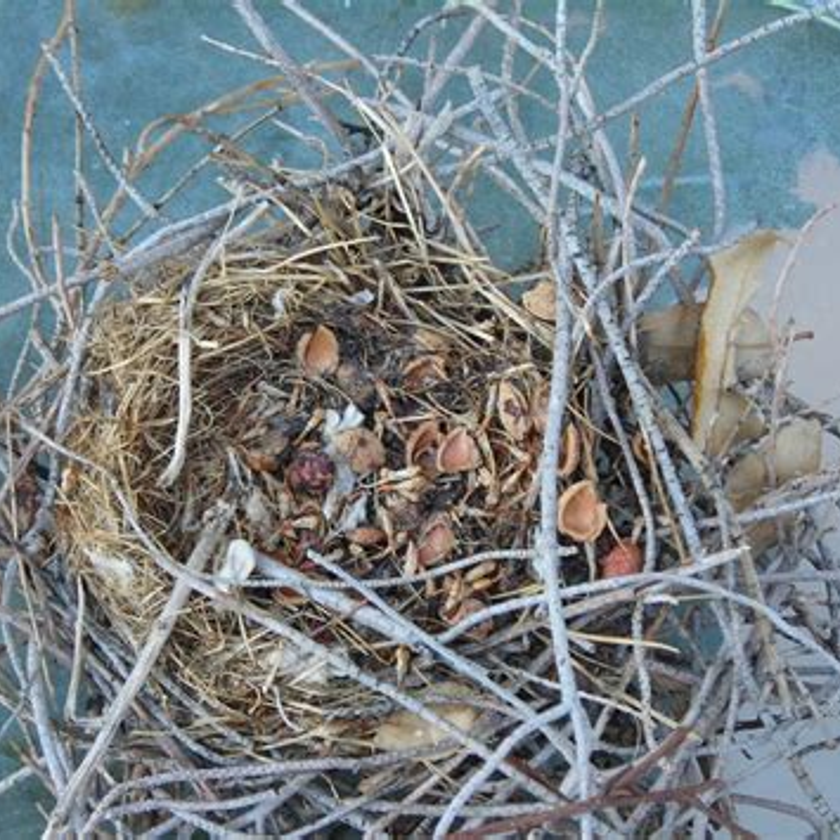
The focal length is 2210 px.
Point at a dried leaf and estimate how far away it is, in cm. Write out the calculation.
Location: (725, 322)
Edges: (696, 443), (753, 233)
Size in pixels = sqrt((753 - 696)^2 + (443 - 233)^2) = 218 px
Actual size ≈ 4.1 cm
Distance from the camera = focal length * actual size / size in pixels = 2210 * 4.1 / 218 = 41.6 cm
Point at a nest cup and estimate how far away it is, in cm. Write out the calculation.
Location: (313, 472)
Edges: (247, 751), (384, 183)
Size in pixels = sqrt((384 - 247)^2 + (751 - 183)^2) = 584 px
Actual size ≈ 11.4 cm
Distance from the camera = focal length * actual size / size in pixels = 2210 * 11.4 / 584 = 43.1 cm
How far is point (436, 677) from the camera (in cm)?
42.2
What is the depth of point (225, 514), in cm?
42.2
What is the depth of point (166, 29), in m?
0.484
